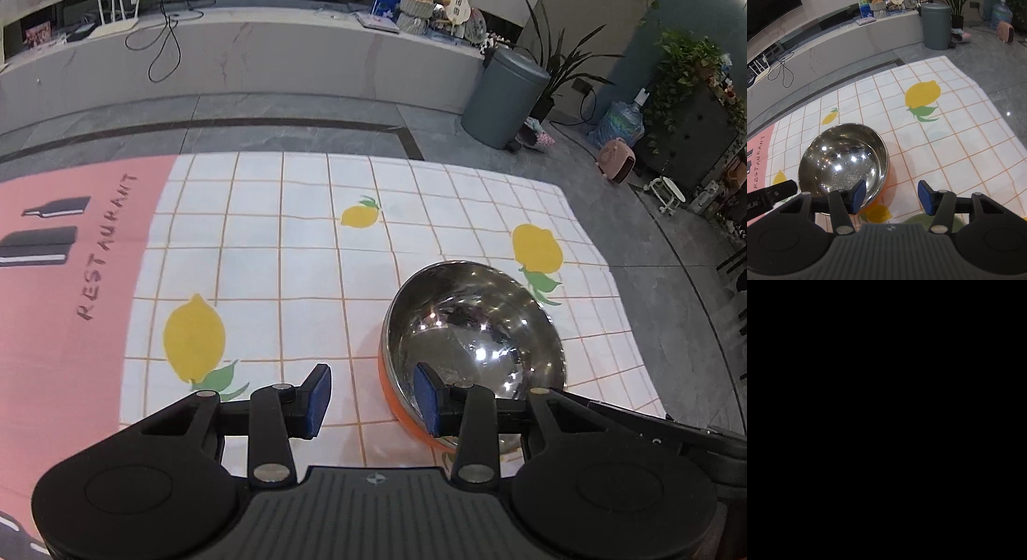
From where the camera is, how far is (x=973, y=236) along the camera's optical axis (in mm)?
46

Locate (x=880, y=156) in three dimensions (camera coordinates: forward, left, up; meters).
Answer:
(0.177, 0.007, -0.018)

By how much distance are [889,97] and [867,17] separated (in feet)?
4.197

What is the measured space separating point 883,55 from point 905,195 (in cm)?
126.8

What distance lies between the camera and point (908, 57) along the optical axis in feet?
3.694

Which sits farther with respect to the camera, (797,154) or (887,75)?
(887,75)

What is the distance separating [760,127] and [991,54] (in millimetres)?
2085

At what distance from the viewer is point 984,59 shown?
98.5 centimetres

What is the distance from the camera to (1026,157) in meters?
0.198

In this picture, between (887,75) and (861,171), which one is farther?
(887,75)

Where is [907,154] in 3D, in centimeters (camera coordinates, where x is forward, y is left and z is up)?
(25.1, -3.2, -2.3)

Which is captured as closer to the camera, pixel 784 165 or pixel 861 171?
pixel 861 171

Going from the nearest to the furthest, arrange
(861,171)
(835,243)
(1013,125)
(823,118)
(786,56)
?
(835,243) → (861,171) → (823,118) → (1013,125) → (786,56)

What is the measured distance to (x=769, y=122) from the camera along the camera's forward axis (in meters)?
1.101

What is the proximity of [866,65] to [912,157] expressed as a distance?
1134mm

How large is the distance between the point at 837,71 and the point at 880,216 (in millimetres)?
1295

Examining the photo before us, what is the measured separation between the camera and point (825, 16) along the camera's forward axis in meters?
1.031

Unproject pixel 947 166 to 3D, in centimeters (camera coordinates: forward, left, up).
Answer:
(22.7, -9.0, -3.9)

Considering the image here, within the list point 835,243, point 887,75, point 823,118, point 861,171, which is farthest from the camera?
point 887,75

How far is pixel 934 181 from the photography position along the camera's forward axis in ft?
0.717

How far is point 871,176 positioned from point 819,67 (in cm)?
129.4

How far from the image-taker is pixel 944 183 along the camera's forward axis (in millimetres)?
215

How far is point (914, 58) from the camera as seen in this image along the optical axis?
43.56 inches
